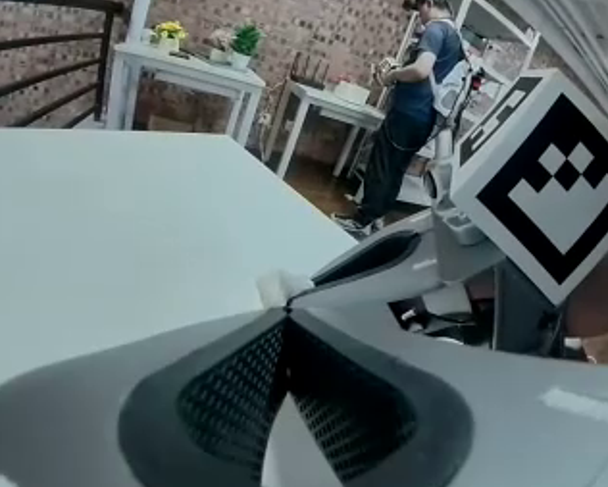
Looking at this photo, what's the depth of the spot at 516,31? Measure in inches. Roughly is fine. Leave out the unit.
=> 67
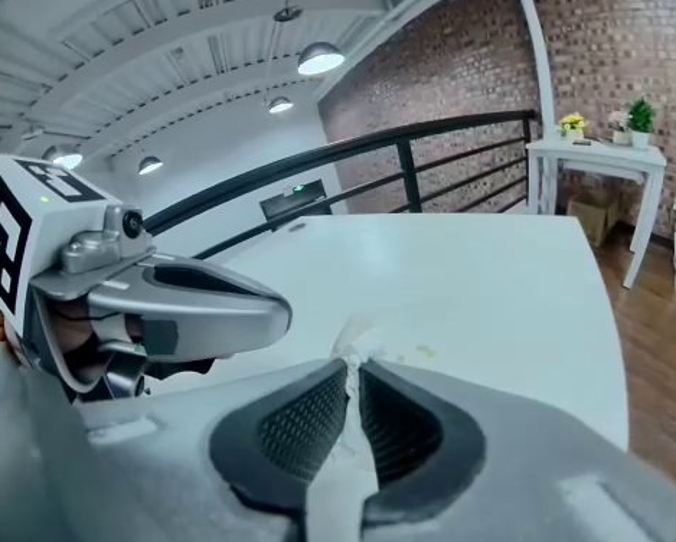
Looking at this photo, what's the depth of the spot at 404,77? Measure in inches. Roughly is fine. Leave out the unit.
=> 87
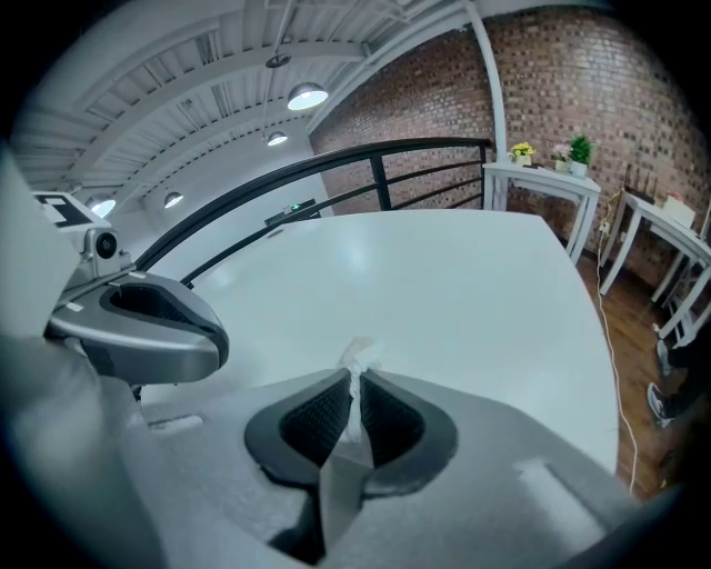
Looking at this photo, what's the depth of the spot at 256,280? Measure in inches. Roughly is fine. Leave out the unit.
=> 12
